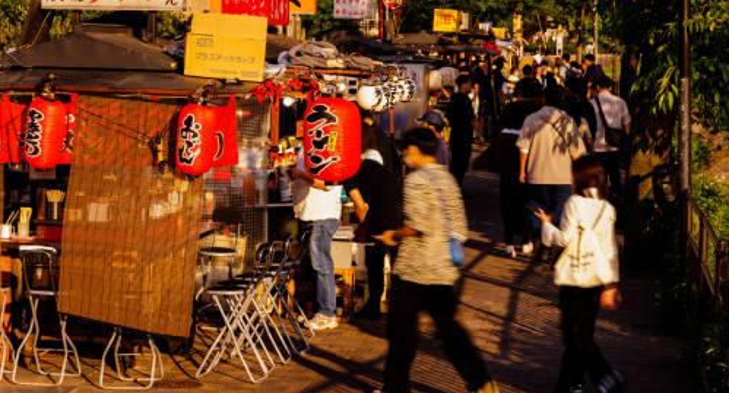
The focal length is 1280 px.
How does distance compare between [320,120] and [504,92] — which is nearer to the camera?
[320,120]

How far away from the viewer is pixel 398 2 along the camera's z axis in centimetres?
3980

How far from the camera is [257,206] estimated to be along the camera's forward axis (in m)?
12.1

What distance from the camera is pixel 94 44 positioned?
37.2 ft

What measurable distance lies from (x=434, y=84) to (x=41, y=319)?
14729mm

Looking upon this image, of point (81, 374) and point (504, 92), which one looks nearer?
point (81, 374)

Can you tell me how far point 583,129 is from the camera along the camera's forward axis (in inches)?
678

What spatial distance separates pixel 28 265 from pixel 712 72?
7528mm

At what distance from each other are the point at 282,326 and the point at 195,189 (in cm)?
145

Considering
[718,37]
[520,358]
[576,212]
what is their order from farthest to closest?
1. [718,37]
2. [520,358]
3. [576,212]

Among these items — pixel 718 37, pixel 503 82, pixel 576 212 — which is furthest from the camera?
pixel 503 82

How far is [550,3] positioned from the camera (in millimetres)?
59340

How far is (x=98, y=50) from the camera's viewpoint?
11.3 m

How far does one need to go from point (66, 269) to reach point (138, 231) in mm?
669

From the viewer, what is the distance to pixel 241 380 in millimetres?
10331

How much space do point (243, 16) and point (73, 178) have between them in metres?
2.05

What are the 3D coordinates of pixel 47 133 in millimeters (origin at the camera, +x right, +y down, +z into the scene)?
(-2659, -527, 10724)

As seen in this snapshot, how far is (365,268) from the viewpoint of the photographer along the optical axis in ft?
43.4

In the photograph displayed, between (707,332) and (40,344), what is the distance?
5.84 meters

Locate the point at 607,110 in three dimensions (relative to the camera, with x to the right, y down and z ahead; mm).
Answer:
(3544, -1260, 18694)

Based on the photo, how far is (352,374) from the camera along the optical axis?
10403 millimetres

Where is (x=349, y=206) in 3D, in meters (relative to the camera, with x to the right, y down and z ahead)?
(-0.16, 0.11, 13.99)

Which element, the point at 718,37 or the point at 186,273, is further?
the point at 718,37
